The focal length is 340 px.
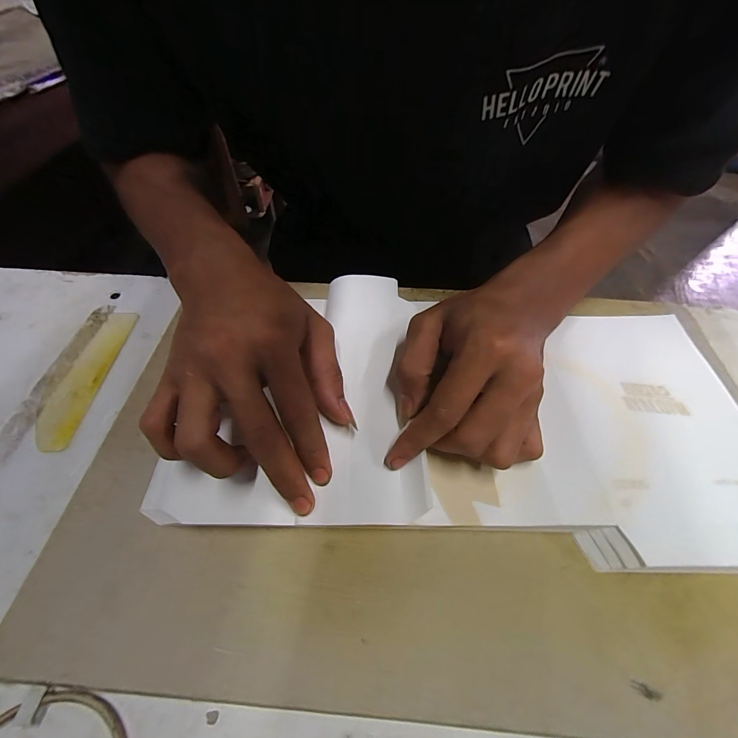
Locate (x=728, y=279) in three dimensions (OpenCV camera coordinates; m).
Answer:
(1.532, -0.380, 1.468)

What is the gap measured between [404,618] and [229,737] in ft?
0.29

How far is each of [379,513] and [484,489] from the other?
0.06 meters

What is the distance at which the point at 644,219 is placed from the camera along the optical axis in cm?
26.6

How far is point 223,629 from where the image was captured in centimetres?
16.8

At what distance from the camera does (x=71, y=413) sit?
235mm

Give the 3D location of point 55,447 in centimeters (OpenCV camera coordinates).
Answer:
(-20.2, 5.1, 22.2)

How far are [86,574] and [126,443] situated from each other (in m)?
0.07

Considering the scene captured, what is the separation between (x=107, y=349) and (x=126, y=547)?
0.510ft

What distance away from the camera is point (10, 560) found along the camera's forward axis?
7.20 inches

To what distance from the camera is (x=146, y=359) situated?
0.860 feet

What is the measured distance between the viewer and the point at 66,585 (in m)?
0.18

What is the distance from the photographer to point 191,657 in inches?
6.36

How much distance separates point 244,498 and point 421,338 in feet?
0.45

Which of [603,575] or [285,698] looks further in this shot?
[603,575]

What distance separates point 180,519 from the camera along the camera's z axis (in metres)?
0.18

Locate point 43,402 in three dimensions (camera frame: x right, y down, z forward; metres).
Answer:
(-0.228, 0.023, 0.241)

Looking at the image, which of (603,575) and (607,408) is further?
(607,408)

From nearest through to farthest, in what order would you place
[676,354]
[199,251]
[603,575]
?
[603,575] → [199,251] → [676,354]

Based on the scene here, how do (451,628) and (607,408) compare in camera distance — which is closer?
(451,628)

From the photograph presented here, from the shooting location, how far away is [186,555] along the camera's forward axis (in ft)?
0.61

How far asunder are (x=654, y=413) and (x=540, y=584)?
137mm

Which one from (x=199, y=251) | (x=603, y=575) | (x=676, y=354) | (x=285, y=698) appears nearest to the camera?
(x=285, y=698)
